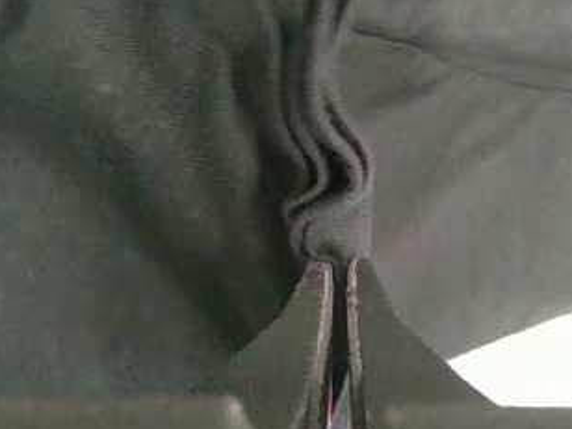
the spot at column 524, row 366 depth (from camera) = 9.6 inches
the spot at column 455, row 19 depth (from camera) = 7.1 inches
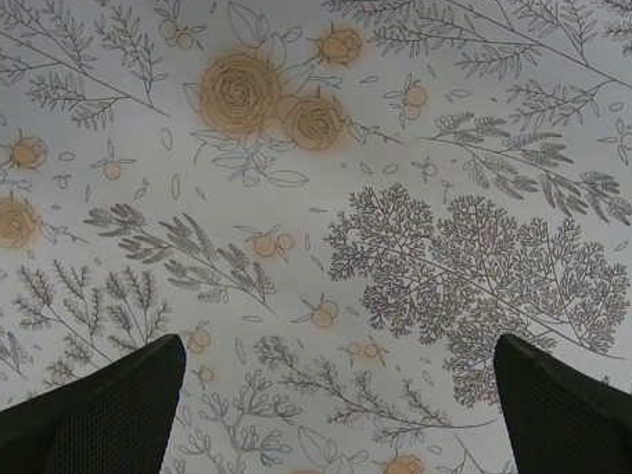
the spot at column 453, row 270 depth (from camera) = 10.7 inches
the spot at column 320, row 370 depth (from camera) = 11.1 inches
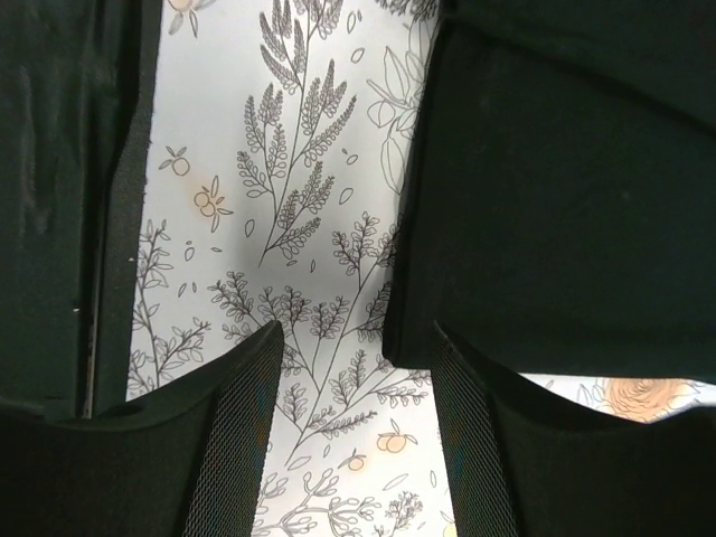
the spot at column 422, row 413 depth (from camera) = 7.8 inches
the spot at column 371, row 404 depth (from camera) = 7.5 inches
